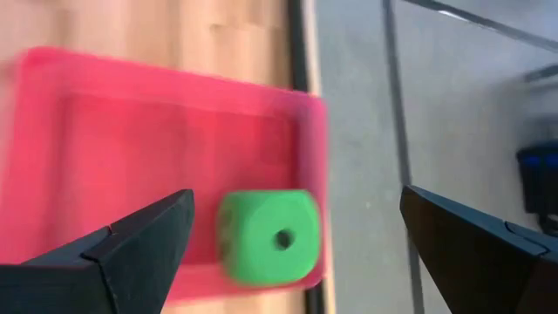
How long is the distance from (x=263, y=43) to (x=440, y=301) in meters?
1.799

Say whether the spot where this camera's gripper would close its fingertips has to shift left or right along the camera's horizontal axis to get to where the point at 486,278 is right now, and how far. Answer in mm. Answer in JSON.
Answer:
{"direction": "right", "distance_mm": 41}

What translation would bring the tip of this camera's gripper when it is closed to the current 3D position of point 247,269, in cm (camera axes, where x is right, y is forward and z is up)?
(-3.6, 12.7, -7.6)

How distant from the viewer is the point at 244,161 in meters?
0.324

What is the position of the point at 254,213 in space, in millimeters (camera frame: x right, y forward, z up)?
(-20, 238, -48)

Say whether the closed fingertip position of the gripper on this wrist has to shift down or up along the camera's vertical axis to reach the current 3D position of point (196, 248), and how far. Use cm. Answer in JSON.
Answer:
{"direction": "down", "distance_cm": 7.6}

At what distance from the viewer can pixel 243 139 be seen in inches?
12.88

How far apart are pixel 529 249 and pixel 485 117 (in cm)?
236.0

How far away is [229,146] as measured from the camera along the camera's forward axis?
0.319 metres

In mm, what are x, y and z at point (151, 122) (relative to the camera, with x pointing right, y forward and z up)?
(-128, 289, 33)

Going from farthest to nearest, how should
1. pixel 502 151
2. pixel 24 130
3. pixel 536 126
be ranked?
pixel 536 126 > pixel 502 151 > pixel 24 130

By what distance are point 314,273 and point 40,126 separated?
0.282m

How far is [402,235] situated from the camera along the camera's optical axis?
1520 mm

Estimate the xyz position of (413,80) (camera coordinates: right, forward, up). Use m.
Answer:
(0.810, 1.701, 0.447)

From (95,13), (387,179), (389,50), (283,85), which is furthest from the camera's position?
(389,50)

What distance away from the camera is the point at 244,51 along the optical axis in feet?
1.121

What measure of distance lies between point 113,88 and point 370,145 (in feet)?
4.568

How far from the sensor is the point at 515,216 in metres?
2.008

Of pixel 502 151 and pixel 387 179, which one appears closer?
pixel 387 179

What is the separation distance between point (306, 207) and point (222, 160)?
110 mm

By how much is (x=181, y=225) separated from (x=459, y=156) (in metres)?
2.075

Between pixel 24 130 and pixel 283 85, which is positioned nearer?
pixel 24 130

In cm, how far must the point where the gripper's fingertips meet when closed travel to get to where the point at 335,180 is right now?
130.3

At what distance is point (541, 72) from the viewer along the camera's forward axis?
228.0 cm

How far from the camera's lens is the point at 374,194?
147.2cm

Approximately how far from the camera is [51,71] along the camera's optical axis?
0.227 m
